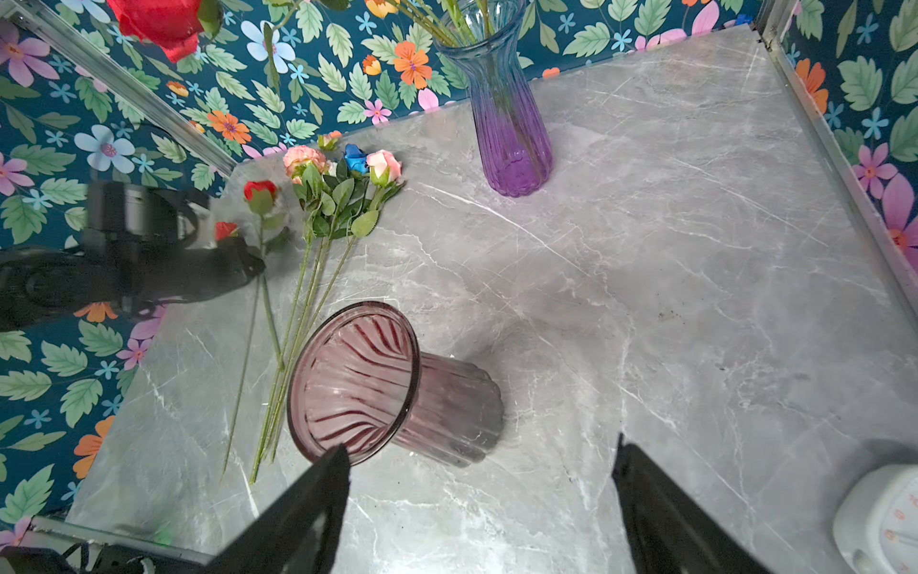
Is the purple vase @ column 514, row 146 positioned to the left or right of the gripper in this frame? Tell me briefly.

Right for the purple vase @ column 514, row 146.

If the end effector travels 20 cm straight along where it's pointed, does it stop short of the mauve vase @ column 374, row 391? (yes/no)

no

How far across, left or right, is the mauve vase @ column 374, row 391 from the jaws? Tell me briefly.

8.0 cm to the left.

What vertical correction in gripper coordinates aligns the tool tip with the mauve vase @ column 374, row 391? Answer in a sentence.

The gripper should go 10.0 cm down.

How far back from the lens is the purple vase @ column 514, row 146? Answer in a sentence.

The purple vase @ column 514, row 146 sits about 42.1 cm away.

